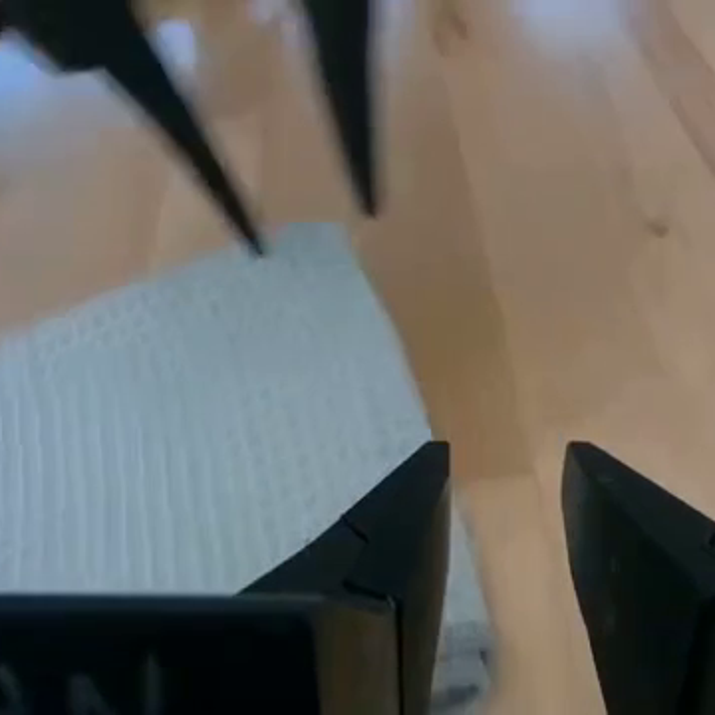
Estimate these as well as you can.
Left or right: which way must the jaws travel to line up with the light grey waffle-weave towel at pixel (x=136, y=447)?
Left.
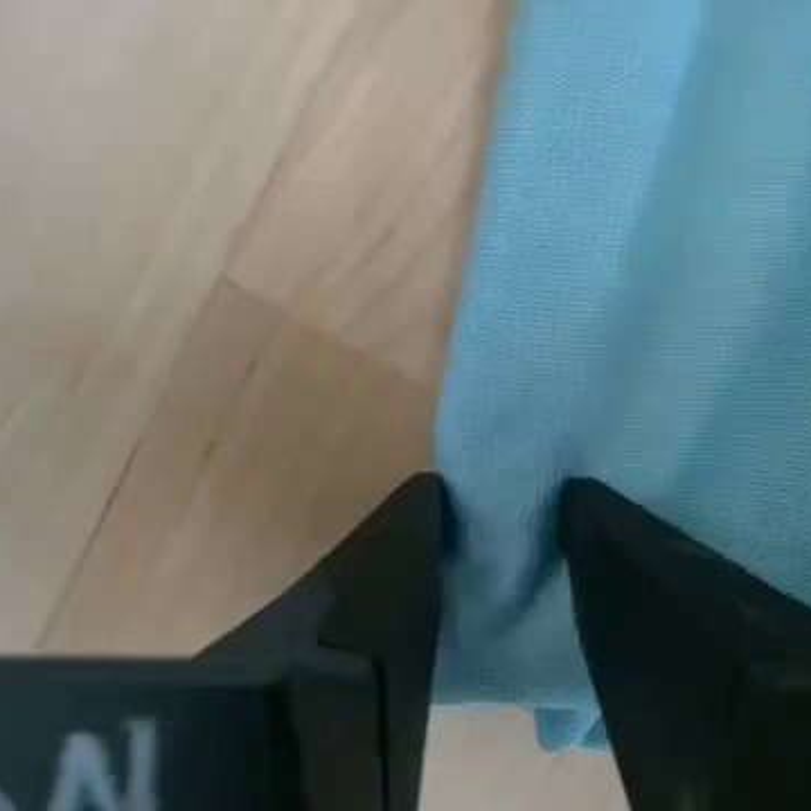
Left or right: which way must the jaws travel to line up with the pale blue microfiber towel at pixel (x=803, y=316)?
Right.
